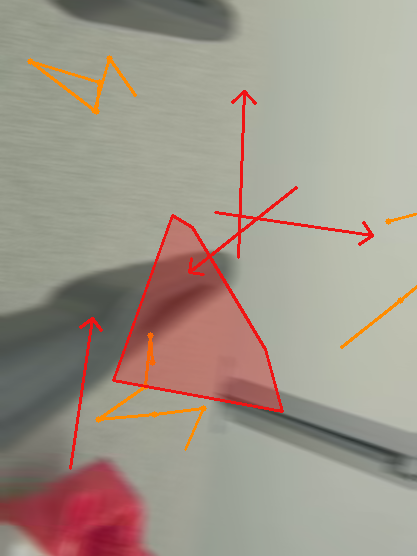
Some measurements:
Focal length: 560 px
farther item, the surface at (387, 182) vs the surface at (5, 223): the surface at (387, 182)
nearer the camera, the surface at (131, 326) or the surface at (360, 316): the surface at (131, 326)
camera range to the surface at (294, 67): 76 cm
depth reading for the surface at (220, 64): 41 cm
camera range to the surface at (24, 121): 26 cm
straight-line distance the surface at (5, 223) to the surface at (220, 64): 22 cm
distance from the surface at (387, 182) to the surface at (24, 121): 55 cm
